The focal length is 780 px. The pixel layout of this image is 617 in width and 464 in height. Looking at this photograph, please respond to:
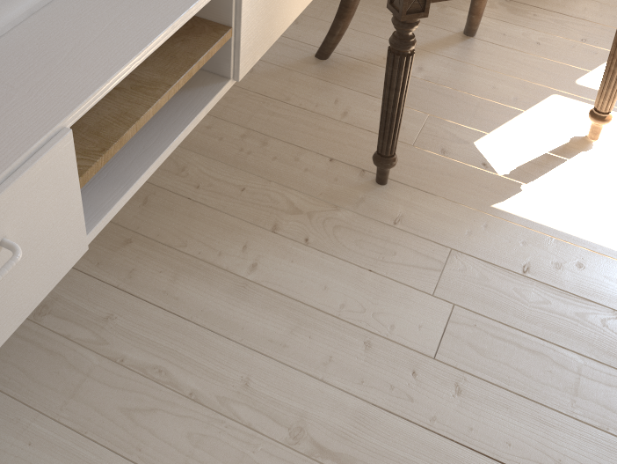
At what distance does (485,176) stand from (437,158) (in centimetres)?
10

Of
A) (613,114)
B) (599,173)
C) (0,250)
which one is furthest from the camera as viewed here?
(613,114)

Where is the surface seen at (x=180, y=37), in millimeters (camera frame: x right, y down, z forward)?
(-186, -282, 1099)

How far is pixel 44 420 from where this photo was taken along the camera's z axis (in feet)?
3.48

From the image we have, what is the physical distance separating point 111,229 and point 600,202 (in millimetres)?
880

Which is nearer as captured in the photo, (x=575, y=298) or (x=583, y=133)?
(x=575, y=298)

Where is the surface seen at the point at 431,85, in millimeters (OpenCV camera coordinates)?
(264, -313, 1660)

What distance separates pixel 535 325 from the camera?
49.2 inches

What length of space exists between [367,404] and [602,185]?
0.67 metres

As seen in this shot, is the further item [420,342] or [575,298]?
[575,298]

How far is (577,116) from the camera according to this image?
5.34 ft

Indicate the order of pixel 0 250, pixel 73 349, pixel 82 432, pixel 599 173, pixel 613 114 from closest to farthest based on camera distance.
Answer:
pixel 0 250 → pixel 82 432 → pixel 73 349 → pixel 599 173 → pixel 613 114

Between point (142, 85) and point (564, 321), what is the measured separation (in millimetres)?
742

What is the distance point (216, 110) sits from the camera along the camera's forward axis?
5.05 ft

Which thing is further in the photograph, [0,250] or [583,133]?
[583,133]

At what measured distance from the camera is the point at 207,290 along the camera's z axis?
1.23 meters

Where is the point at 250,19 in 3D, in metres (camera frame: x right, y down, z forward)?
(-0.09, -0.32, 1.16)

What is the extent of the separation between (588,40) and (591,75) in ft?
0.48

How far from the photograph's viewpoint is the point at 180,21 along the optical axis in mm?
968

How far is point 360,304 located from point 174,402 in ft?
1.07

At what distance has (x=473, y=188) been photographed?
1.45 m

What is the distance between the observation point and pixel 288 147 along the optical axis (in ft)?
4.86

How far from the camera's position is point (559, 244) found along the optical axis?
1.37 metres
